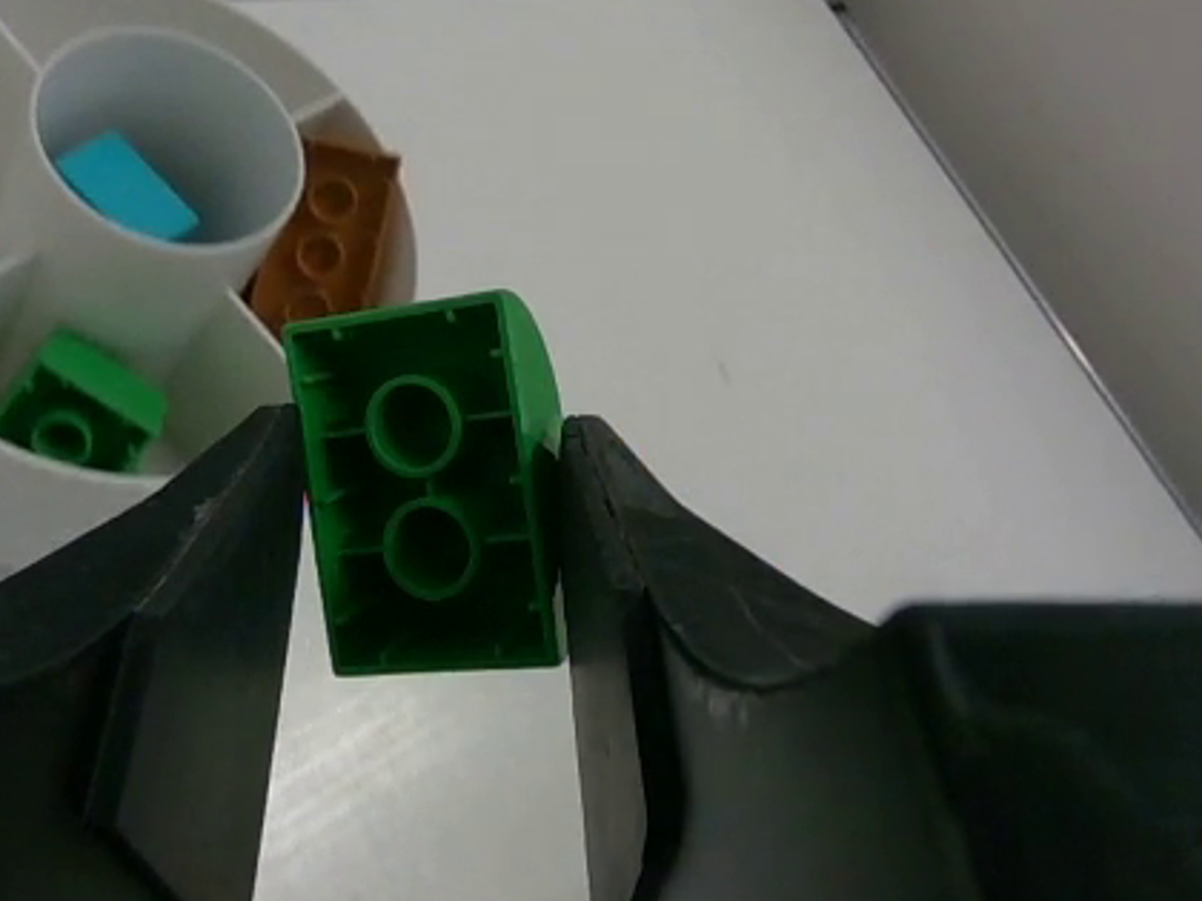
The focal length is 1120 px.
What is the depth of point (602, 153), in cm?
51.5
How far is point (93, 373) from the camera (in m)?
0.251
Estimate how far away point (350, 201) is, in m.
0.305
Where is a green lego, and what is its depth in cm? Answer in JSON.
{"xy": [427, 401], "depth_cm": 14.4}
